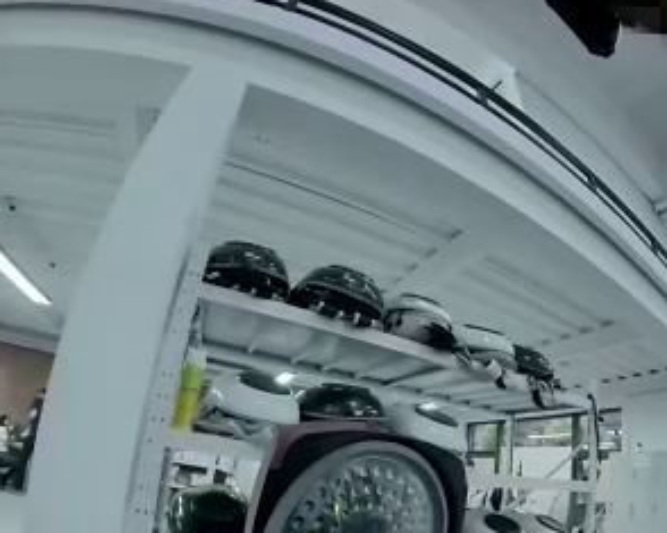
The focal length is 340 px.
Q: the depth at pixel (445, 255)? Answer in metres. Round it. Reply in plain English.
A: The estimated depth of pixel (445, 255) from the camera is 2.3 metres.
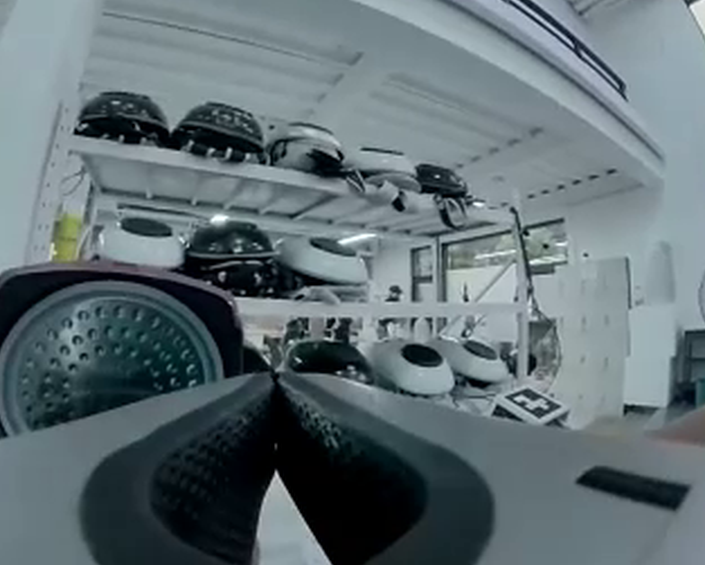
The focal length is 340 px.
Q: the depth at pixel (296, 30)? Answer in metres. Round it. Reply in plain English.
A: The estimated depth of pixel (296, 30) from the camera is 1.6 metres.
